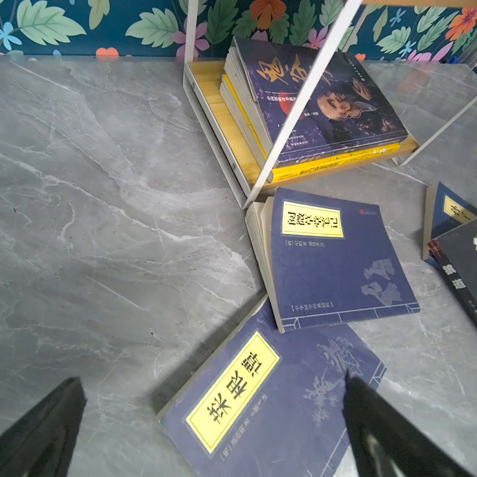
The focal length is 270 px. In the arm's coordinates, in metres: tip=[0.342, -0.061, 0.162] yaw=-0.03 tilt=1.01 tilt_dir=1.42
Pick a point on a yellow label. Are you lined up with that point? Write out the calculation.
Yellow label: at (210, 419)
Spot straight below the gripper: (181, 403)
Offset right in the picture ~ 0.024 m
Offset up in the picture ~ -0.010 m
Picture right, in the arm's axes = (cos(yaw), sin(yaw)) = (cos(-0.03), sin(-0.03)) = (1.000, -0.030)
Picture up, in the arm's axes = (-sin(yaw), cos(yaw)) = (0.030, 1.000)
Move = offset right * picture right + offset up * picture up = 0.024 * (1.000, -0.030) + (-0.010) * (0.030, 1.000) = (0.024, -0.011) m
Target = tip + move = (0.342, -0.061) + (0.024, -0.011) = (0.366, -0.072) m
Distance to move = sqrt(0.024**2 + (-0.011)**2) = 0.026 m
Lined up (within 0.02 m)? 0.026 >= 0.02, so no
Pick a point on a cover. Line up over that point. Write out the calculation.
Cover: at (340, 280)
Spot straight below the gripper: (181, 403)
Offset right in the picture ~ 0.162 m
Offset up in the picture ~ 0.105 m
Picture right, in the arm's axes = (cos(yaw), sin(yaw)) = (cos(-0.03), sin(-0.03)) = (1.000, -0.030)
Picture up, in the arm's axes = (-sin(yaw), cos(yaw)) = (0.030, 1.000)
Move = offset right * picture right + offset up * picture up = 0.162 * (1.000, -0.030) + 0.105 * (0.030, 1.000) = (0.165, 0.100) m
Target = tip + move = (0.342, -0.061) + (0.165, 0.100) = (0.507, 0.039) m
Distance to move = sqrt(0.165**2 + 0.100**2) = 0.193 m
Lined up already (within 0.02 m)? 0.193 >= 0.02, so no
